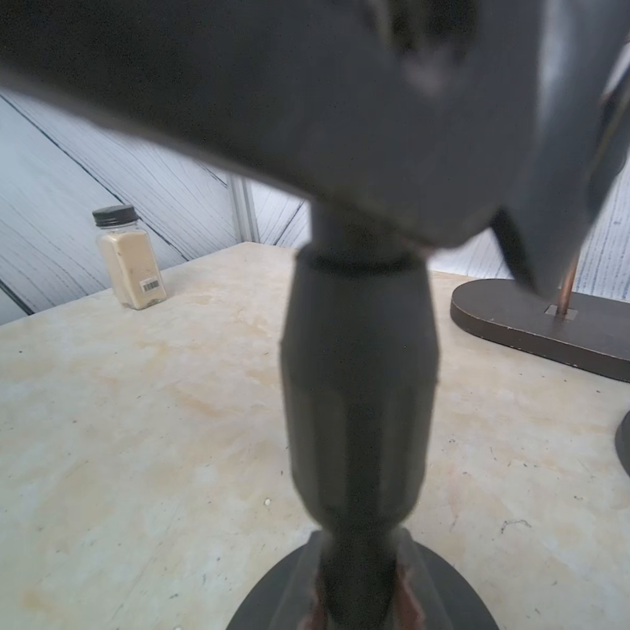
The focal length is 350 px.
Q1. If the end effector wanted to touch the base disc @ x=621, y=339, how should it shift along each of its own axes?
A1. 21.9 centimetres to the right, 4.9 centimetres down, 20.6 centimetres forward

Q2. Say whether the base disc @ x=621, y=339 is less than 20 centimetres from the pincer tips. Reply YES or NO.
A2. NO

